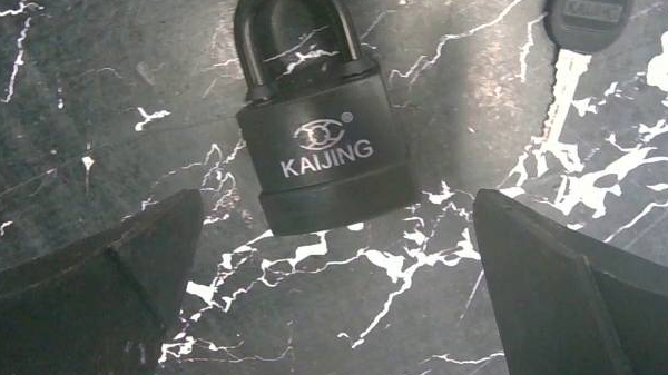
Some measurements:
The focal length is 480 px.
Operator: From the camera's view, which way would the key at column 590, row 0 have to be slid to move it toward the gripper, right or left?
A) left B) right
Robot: A) left
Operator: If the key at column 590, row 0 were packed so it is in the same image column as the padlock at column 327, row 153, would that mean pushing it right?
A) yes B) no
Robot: B) no
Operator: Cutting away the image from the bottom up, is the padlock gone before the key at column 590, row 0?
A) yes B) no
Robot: A) yes
